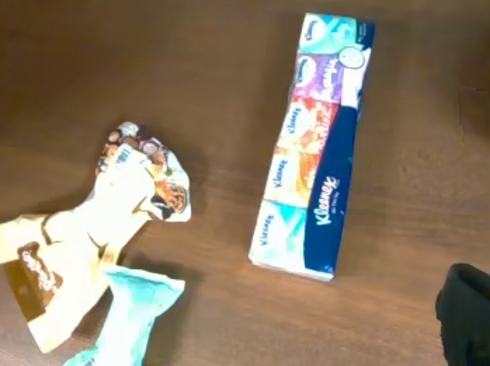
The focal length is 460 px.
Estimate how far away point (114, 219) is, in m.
0.478
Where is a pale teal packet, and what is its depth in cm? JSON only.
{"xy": [148, 292], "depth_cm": 42.9}
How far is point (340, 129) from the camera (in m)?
0.428
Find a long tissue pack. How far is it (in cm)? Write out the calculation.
Pixel: (296, 240)
Edges: (279, 135), (353, 153)
Size in pixels = sqrt((353 - 279)**2 + (153 - 135)**2) = 76 px
Actual size ~ 7.0 cm
Distance = focal length * actual size / size in pixels = 460 * 7.0 / 76 = 42.4 cm
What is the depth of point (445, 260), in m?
0.412
